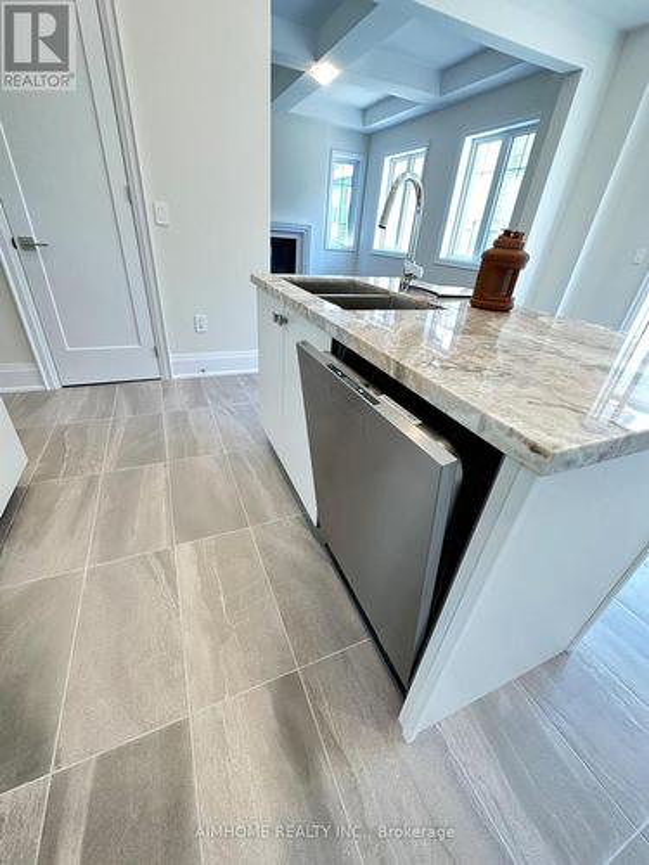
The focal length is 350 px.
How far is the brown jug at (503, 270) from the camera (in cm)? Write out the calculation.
Edges: (515, 230), (488, 311)
True size ≈ 28.0 cm
Size in the image = √((515 − 488)² + (311 − 230)²) = 85 px
Distance from the camera = focal length × true size ÷ size in the image = 350 × 28.0 ÷ 85 = 115.3 cm
